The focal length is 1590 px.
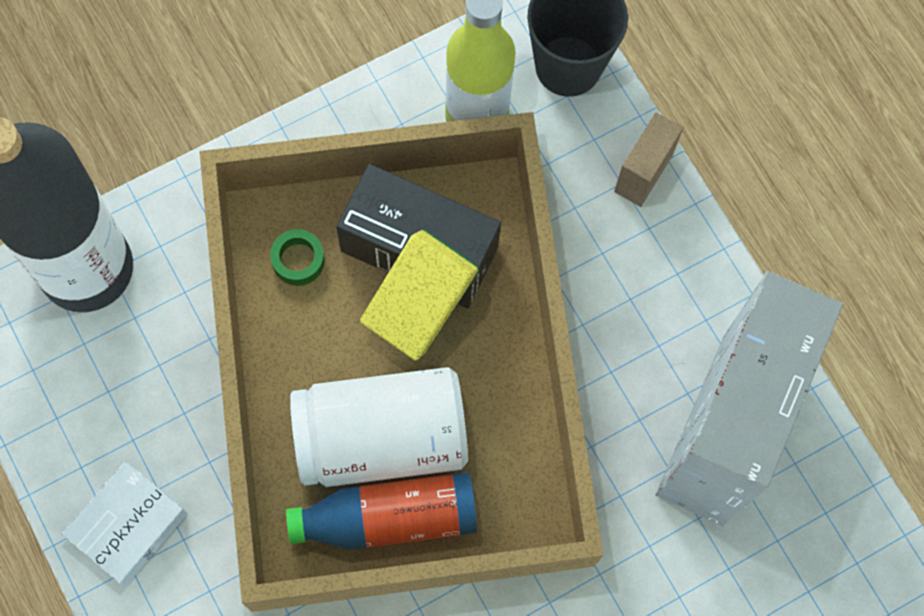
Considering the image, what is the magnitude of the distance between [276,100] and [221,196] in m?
1.063

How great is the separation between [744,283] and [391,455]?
1.230ft

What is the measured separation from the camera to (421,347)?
1.371 m

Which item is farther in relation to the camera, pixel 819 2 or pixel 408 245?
pixel 819 2

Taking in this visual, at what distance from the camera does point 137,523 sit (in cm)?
136.5

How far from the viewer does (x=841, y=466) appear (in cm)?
141.8

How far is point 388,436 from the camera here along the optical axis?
1328 mm

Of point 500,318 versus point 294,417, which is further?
point 500,318

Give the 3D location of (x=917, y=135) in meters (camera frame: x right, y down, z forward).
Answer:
(0.708, -0.268, 2.470)

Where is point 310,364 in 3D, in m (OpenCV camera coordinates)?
(-0.137, 0.051, 1.432)

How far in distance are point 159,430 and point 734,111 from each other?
1.333 metres

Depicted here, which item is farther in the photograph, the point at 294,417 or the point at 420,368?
the point at 420,368

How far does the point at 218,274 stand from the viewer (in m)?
1.379

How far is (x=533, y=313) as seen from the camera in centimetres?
144.9

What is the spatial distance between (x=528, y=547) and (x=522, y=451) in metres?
0.085

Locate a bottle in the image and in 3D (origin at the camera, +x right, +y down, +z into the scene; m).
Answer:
[479,64], at (0.015, -0.206, 1.347)

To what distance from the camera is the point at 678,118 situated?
8.104 feet

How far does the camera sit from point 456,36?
135.2cm
